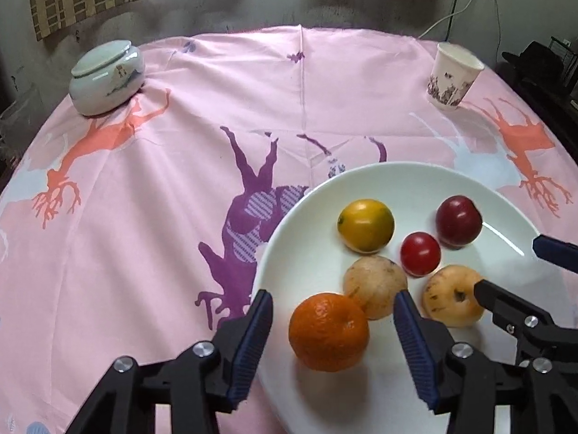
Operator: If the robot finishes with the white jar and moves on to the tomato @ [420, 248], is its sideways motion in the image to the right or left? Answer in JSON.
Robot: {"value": "right"}
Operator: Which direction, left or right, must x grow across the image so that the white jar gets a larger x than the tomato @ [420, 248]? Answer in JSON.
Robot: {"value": "left"}
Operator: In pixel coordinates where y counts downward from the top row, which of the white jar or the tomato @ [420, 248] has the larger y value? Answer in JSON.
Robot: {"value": "the tomato"}
